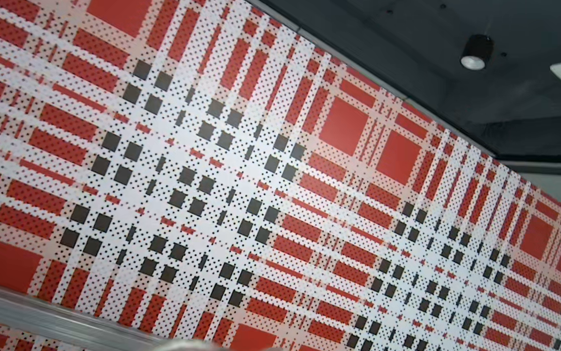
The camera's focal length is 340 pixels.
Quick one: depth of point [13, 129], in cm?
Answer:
42.7 cm.
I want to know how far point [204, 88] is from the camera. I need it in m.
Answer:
0.495 m.
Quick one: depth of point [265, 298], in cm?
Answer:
54.4 cm.
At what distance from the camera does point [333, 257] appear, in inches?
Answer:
22.6 in.
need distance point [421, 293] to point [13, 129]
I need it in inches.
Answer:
26.9 in.
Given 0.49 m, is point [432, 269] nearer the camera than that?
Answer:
Nope.
